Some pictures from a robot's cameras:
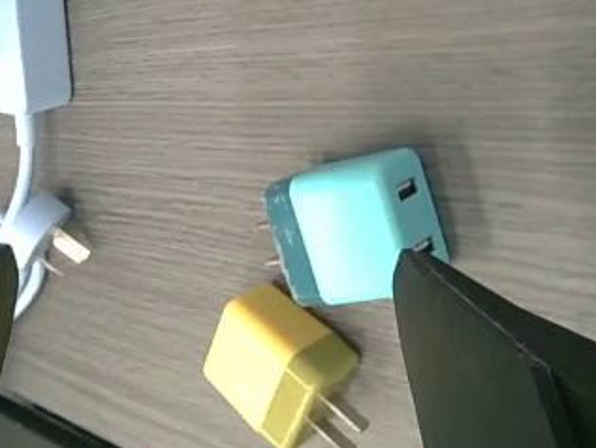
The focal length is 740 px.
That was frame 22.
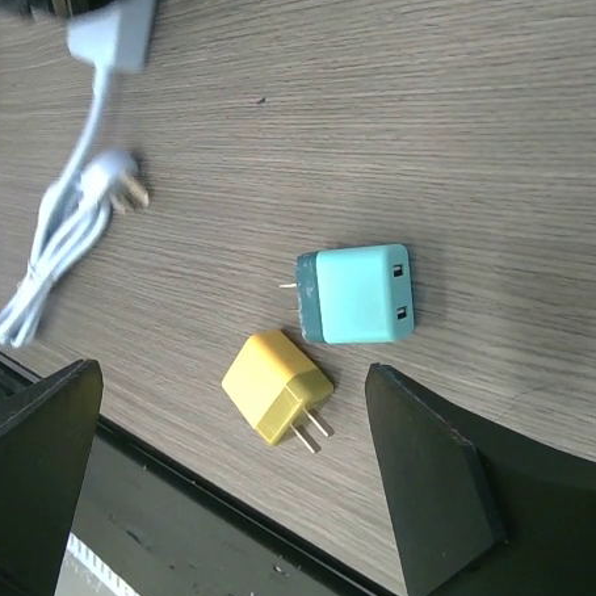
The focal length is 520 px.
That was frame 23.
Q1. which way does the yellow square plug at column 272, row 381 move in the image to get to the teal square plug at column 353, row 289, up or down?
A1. up

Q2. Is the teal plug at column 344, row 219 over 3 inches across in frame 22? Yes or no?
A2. no

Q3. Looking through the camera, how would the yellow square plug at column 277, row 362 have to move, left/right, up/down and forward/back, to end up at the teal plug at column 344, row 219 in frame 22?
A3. right: 0.7 inches / up: 2.0 inches / back: 1.3 inches

